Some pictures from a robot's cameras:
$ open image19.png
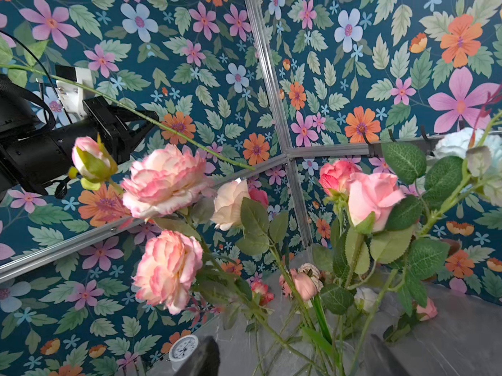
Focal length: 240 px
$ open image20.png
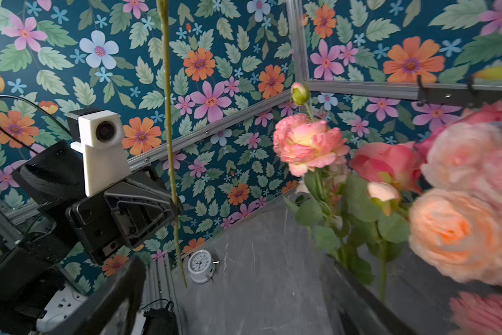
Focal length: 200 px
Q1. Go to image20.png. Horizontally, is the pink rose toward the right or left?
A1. Right.

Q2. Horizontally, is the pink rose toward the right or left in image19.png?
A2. Left.

